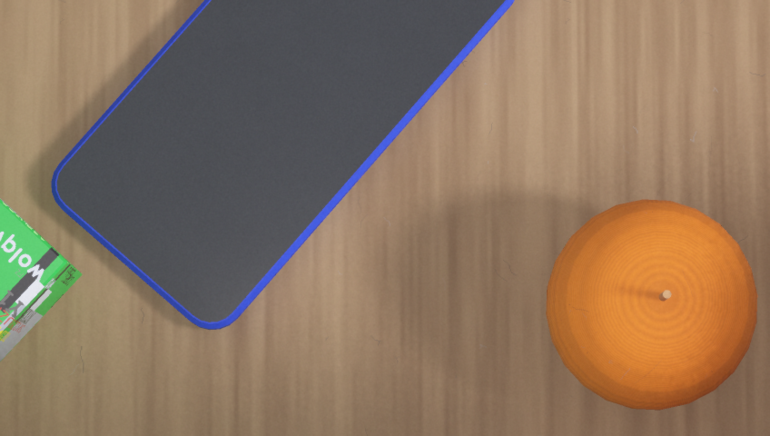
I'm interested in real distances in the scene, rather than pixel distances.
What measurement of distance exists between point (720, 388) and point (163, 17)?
0.217m

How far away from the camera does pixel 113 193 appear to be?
816mm

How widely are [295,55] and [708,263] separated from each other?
153mm

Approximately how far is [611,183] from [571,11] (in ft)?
0.190

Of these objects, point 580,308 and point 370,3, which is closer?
point 580,308

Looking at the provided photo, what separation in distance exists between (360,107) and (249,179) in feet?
0.140

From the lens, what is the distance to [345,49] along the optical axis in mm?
822

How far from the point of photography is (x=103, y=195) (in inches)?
32.13

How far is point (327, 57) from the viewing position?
0.822m

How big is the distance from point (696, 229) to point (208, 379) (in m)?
0.165

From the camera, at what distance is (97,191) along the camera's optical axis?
32.13 inches

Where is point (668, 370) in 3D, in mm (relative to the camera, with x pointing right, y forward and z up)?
(85, 766, -46)

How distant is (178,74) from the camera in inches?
32.31

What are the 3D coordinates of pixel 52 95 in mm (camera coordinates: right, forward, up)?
(-108, 828, 40)

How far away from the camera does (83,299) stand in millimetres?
821

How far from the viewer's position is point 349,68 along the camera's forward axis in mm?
822

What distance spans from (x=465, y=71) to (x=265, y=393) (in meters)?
0.123

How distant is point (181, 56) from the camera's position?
0.821m

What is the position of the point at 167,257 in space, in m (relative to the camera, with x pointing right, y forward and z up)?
(-0.069, 0.814, -0.013)
